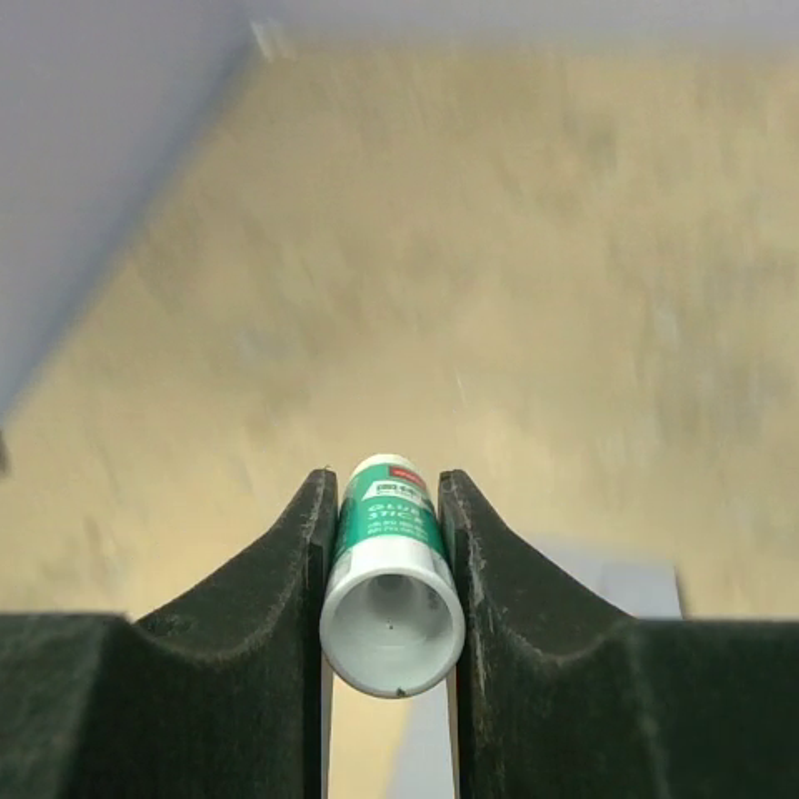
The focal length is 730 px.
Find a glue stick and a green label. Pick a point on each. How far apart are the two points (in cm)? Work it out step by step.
Glue stick: pixel (393, 616), depth: about 8.5 cm
Green label: pixel (388, 508), depth: about 11.9 cm
Offset in the image plane: about 0.8 cm
Depth offset = 11.9 - 8.5 = 3.4 cm
Distance = sqrt(offset in the image plane^2 + depth offset^2) = sqrt(0.8^2 + 3.4^2) = 3.5 cm
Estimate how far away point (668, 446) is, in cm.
43.1
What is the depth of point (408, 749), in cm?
5.5
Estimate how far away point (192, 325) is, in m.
0.650
